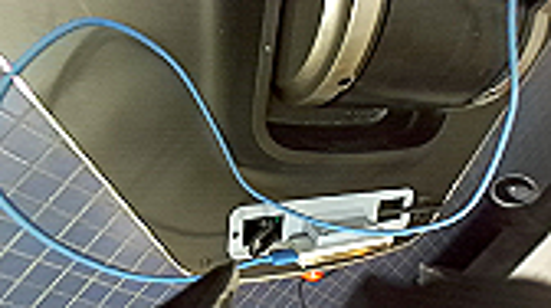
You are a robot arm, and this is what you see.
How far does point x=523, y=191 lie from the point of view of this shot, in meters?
1.000 meters
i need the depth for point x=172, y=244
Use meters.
0.242 meters
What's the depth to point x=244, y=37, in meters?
0.200 meters
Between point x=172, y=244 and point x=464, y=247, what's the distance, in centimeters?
127.7 centimeters
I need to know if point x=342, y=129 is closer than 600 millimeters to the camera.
Yes
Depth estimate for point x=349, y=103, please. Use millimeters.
198 millimeters
